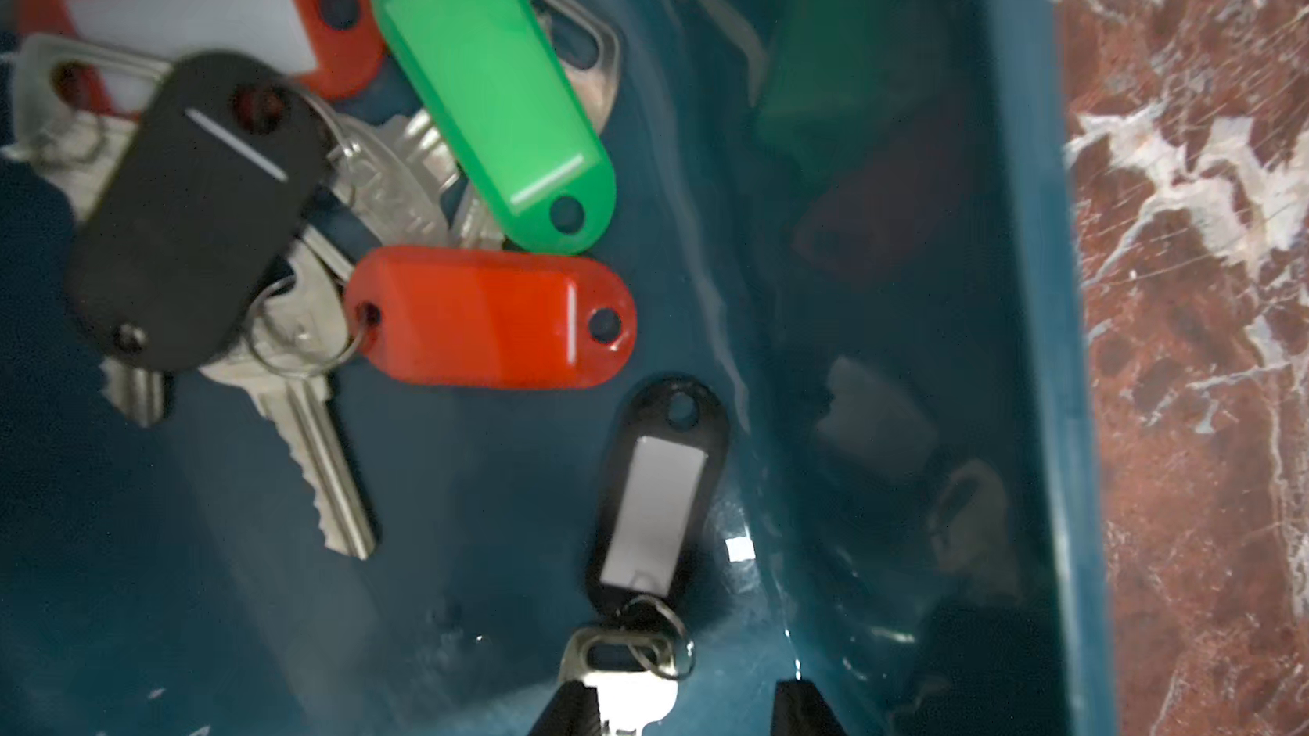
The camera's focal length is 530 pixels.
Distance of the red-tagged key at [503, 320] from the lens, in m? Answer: 0.091 metres
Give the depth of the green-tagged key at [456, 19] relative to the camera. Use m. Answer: 0.080 metres
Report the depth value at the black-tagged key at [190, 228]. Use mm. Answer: 81 millimetres
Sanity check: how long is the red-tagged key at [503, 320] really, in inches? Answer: 1.9 inches
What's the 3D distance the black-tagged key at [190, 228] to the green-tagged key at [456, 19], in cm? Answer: 5.1 centimetres
